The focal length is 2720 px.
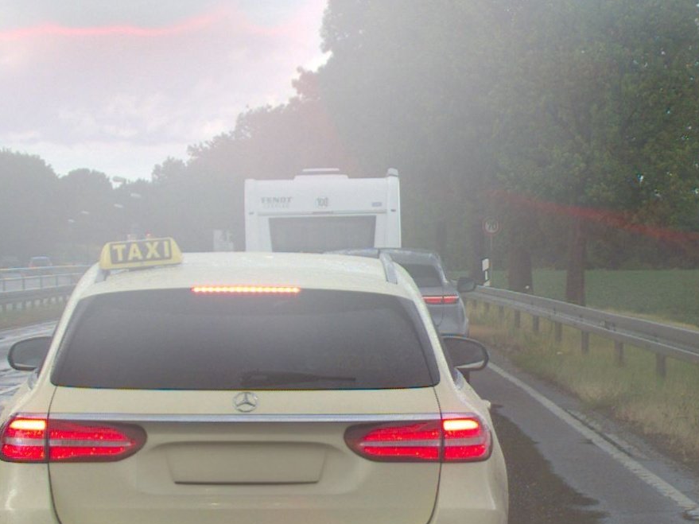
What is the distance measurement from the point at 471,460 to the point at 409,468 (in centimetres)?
20

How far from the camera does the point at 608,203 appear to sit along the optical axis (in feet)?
232

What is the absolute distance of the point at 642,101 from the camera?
72886 millimetres

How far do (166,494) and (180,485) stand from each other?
0.61ft

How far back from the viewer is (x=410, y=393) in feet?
28.6

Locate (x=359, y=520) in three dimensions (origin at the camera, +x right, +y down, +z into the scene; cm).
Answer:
(3, 82, 871)

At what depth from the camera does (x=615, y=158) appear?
69678mm

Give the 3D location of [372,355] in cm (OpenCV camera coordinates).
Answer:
(7, 30, 873)

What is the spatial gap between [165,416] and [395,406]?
74 centimetres

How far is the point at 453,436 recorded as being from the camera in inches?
343

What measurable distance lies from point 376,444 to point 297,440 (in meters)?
0.26

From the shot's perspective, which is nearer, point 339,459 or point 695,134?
point 339,459

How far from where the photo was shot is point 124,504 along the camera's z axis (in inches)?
343

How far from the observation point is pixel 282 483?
8.72 metres

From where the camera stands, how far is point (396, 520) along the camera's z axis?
875cm

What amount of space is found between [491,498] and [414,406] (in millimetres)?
382

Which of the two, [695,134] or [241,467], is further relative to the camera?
[695,134]

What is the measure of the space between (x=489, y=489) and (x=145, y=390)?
3.76 feet

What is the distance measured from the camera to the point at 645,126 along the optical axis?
67.7 meters

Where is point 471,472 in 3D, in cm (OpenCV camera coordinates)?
(39, 67, 875)
